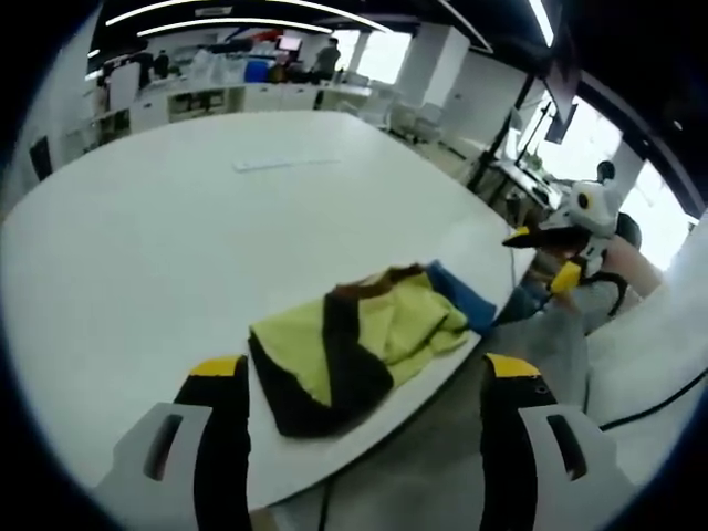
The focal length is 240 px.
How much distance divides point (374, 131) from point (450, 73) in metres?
3.907

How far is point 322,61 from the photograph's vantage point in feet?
10.923

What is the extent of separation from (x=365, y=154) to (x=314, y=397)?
2.362ft

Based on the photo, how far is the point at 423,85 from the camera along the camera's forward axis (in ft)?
10.661

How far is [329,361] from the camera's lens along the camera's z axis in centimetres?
23.5

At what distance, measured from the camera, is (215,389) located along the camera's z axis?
68 mm

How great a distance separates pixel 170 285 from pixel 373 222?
377 mm

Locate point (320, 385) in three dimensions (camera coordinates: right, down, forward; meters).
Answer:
(-0.044, 0.129, 0.213)

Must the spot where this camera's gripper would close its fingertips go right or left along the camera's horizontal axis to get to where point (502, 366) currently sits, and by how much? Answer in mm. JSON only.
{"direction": "right", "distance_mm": 70}

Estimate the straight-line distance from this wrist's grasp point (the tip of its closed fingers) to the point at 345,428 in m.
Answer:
0.149

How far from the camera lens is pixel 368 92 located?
9.165ft

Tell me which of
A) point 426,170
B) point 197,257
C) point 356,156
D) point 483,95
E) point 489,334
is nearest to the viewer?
point 197,257

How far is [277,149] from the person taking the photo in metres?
0.586

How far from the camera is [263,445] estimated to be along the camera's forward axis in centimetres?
16.1

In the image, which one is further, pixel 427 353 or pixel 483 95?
pixel 483 95

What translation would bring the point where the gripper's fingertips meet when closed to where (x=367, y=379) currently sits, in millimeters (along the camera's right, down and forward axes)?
(7, 77, 101)

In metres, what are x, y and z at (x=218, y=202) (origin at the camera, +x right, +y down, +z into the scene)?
(-0.275, -0.107, 0.376)

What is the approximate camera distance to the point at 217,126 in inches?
25.15

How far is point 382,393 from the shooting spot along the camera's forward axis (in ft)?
0.733

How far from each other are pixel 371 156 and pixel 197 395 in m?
0.776

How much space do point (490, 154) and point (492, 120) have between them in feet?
13.001

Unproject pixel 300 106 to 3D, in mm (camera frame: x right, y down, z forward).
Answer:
(-670, -1618, 2048)

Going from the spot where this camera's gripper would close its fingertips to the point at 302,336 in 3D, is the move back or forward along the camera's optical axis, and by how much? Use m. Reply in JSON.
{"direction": "forward", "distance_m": 0.125}

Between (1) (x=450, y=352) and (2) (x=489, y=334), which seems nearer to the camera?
(1) (x=450, y=352)

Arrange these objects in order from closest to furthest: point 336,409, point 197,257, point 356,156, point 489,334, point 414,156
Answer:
point 336,409 → point 197,257 → point 489,334 → point 356,156 → point 414,156

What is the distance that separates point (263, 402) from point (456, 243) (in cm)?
47.8

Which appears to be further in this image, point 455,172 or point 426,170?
point 455,172
